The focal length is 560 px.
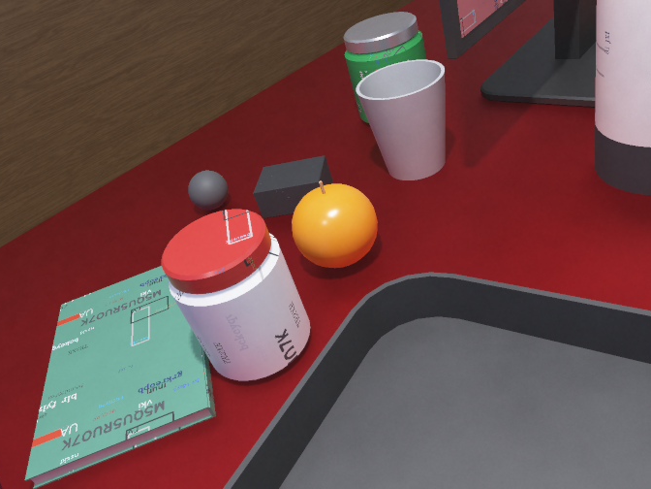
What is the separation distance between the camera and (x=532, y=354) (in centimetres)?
32.8

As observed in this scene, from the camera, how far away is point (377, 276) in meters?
0.42

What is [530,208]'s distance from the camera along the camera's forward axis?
0.44m

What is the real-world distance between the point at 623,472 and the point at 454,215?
0.23 meters

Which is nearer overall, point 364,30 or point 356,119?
point 364,30

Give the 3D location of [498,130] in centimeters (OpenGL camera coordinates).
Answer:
(16.6, 10.9, -54.3)

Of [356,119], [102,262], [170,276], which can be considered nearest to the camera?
[170,276]

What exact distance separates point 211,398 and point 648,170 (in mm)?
342

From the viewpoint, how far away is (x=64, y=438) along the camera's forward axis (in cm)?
36.4

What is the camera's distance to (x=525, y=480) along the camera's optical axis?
0.895 ft

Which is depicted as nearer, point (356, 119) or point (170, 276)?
point (170, 276)

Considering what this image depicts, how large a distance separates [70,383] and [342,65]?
0.57 metres

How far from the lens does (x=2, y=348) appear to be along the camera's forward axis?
480 millimetres

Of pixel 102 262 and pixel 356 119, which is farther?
pixel 356 119

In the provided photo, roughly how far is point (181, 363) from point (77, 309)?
145 millimetres

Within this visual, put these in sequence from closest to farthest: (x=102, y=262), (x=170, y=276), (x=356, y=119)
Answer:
(x=170, y=276)
(x=102, y=262)
(x=356, y=119)

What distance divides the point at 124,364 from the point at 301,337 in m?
0.14

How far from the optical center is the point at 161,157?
71.8 centimetres

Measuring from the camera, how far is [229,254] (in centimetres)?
32.6

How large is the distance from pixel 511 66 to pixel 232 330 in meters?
0.46

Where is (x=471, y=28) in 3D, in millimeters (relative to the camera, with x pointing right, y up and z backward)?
(104, 154, -404)

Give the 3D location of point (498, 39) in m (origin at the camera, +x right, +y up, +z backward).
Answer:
(0.220, 0.261, -0.721)

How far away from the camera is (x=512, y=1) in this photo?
441mm
